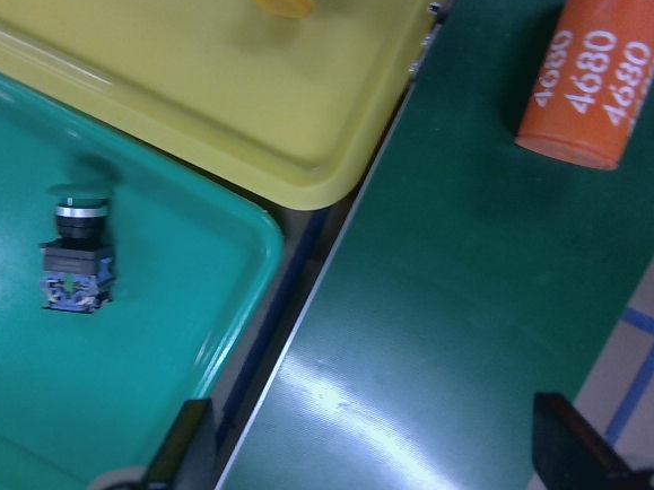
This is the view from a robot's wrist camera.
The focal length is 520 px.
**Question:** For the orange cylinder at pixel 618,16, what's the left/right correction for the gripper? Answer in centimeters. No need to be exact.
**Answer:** 11 cm to the right or so.

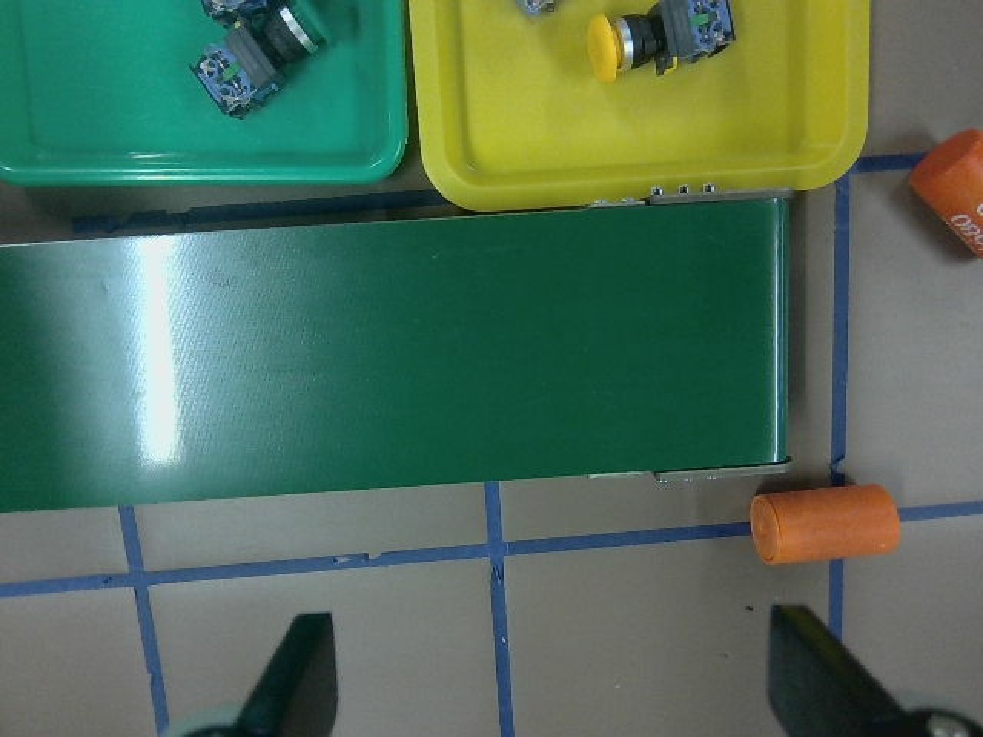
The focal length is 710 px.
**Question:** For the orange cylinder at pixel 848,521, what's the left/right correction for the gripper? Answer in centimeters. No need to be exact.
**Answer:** 21 cm to the right or so.

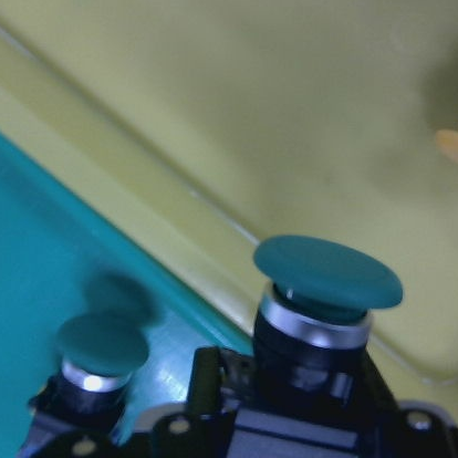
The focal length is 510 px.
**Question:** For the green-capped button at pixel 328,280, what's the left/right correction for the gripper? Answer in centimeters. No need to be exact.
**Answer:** 1 cm to the right or so.

